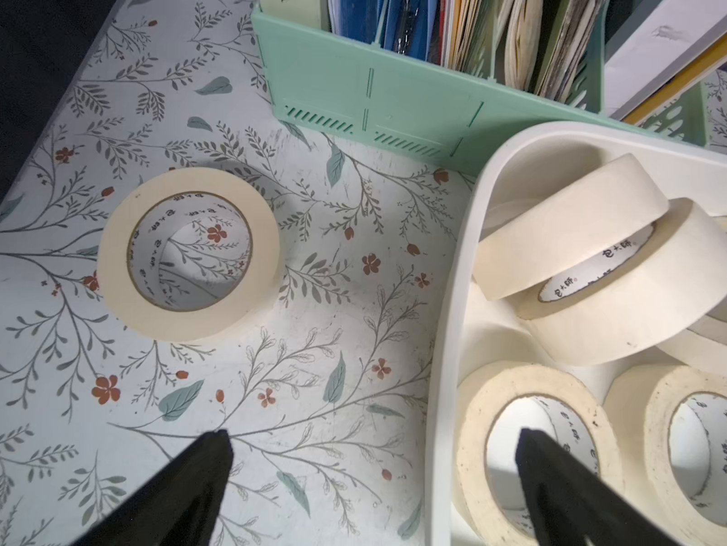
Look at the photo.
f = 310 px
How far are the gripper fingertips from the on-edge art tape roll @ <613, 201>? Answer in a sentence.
Distance from the claw tips to the on-edge art tape roll @ <613, 201> is estimated at 16.2 cm.
